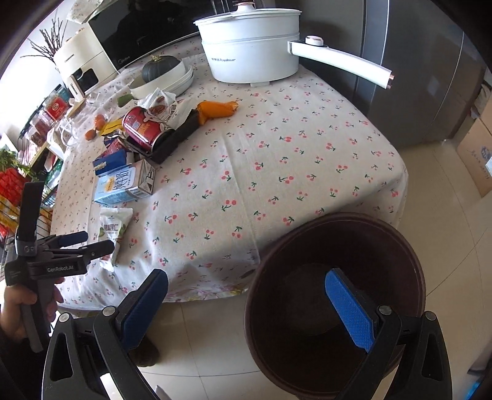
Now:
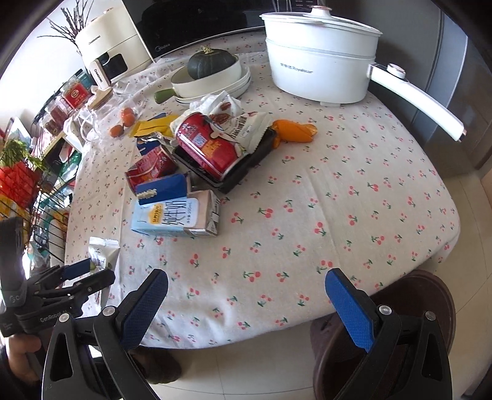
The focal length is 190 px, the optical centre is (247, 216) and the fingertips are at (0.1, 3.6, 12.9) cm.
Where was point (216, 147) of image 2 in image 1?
[146, 128]
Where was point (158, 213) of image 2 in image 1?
[111, 184]
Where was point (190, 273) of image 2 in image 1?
[132, 227]
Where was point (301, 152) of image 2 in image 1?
[222, 124]
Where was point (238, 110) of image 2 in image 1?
[170, 101]
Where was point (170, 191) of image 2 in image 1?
[115, 162]
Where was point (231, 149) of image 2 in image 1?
[157, 127]
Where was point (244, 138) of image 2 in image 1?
[173, 120]
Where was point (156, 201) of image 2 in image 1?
[108, 173]
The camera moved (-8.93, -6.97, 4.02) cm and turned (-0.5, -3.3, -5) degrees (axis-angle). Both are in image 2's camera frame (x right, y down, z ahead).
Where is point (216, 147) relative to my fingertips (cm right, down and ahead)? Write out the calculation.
Match in image 1: (146, 128)
Lens distortion: too large to triangulate
Depth ≈ 19.6 cm
Right of the camera ≈ -3.4 cm
Down from the camera ≈ -7.5 cm
From the fingertips = (right, down, depth) − fingertips = (-3.4, -7.5, 19.6) − (0.1, 3.6, 12.9) = (-3.5, -11.1, 6.7) cm
Is that point where the fingertips would close? no
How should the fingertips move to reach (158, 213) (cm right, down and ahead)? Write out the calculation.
Match in image 1: (111, 184)
Lens distortion: too large to triangulate
Depth ≈ 21.8 cm
Right of the camera ≈ -11.1 cm
Down from the camera ≈ -0.4 cm
From the fingertips = (right, down, depth) − fingertips = (-11.1, -0.4, 21.8) − (0.1, 3.6, 12.9) = (-11.2, -4.0, 8.9) cm
Is that point where the fingertips would close? no
